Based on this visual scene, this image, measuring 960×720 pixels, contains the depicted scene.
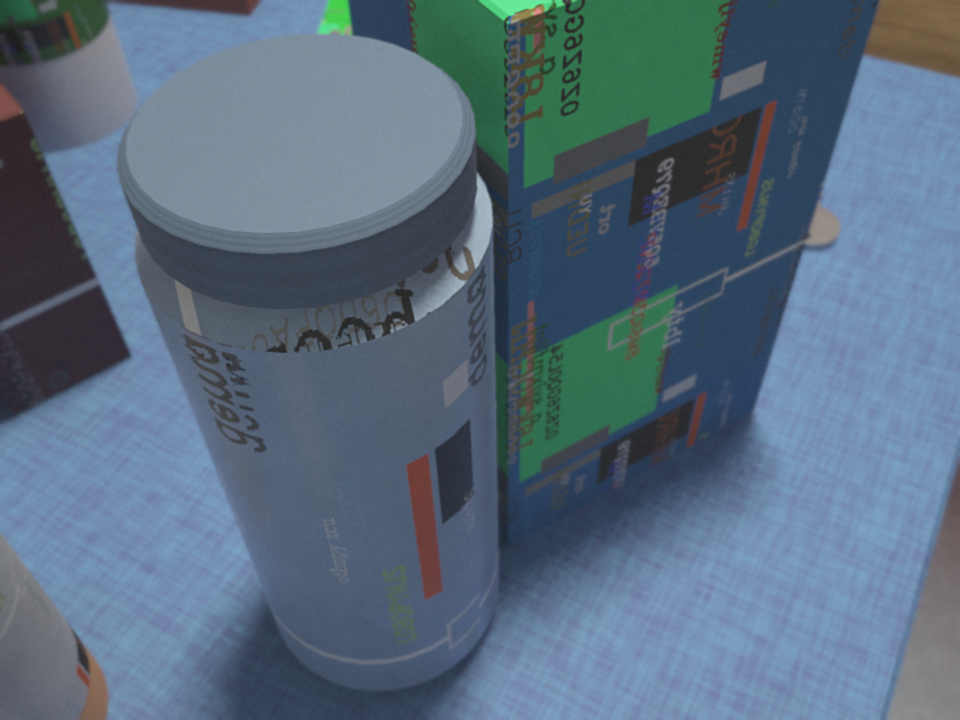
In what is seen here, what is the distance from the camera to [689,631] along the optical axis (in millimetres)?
257

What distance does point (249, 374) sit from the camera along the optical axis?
0.498 ft

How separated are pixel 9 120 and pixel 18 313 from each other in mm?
62

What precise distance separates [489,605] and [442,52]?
0.452ft

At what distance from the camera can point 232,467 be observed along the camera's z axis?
0.180m

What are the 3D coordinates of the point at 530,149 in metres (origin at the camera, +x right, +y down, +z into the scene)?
(0.009, -0.038, 0.174)

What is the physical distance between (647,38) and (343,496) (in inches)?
3.86

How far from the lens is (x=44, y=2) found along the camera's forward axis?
359 mm

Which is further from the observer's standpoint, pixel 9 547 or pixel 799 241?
pixel 799 241

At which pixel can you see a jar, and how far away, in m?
(333, 336), 0.147 m

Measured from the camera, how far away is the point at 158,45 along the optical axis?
454mm

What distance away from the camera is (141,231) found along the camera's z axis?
0.482 feet

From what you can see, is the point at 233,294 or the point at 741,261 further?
the point at 741,261

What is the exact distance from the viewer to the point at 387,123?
15.1 cm

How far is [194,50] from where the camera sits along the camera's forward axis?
0.451 m

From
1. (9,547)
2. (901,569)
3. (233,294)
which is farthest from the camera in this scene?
(901,569)

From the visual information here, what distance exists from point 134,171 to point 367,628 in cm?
11.6

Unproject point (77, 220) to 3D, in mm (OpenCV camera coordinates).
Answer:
(-154, -54, 373)
